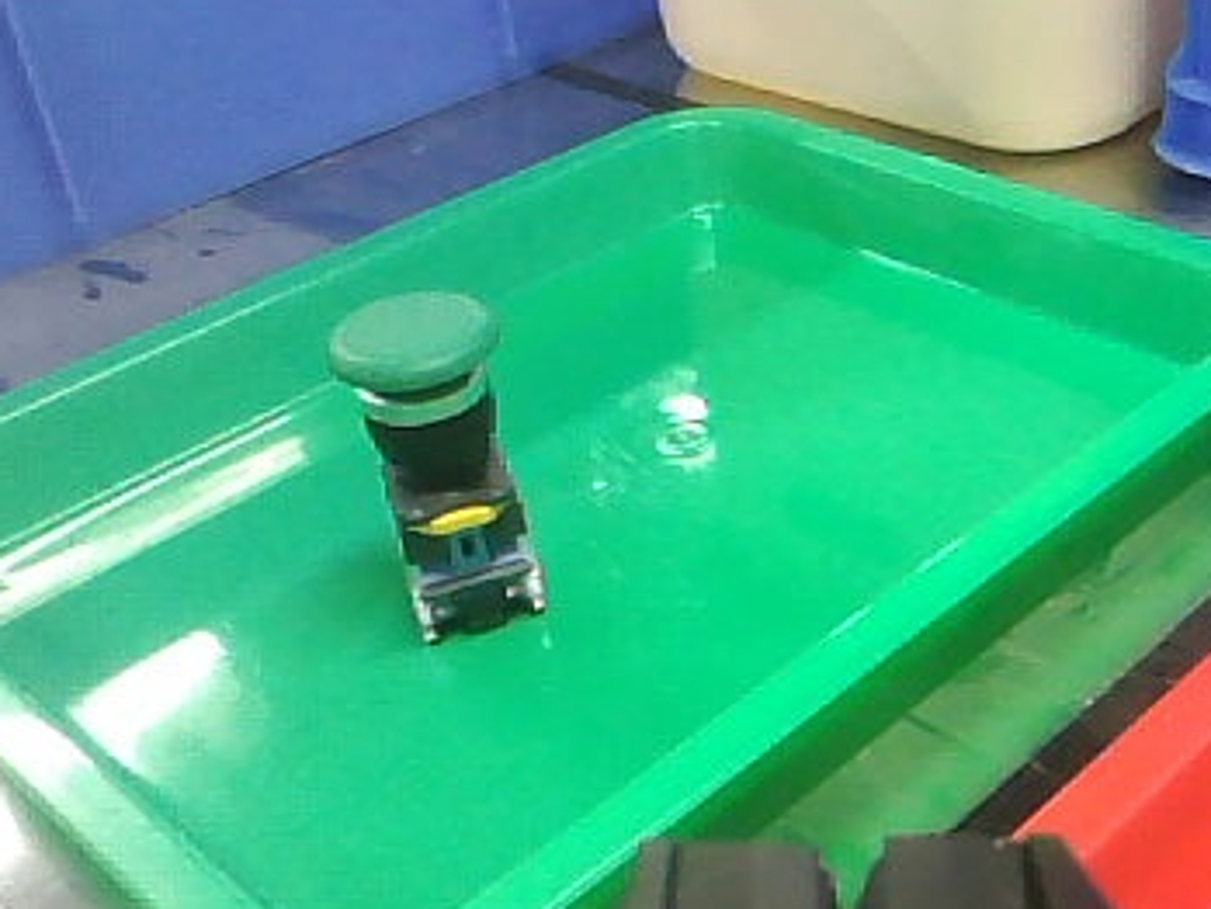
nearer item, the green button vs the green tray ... The green button.
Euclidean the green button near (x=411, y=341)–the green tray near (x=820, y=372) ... 15.6cm.
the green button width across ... 3.5cm.
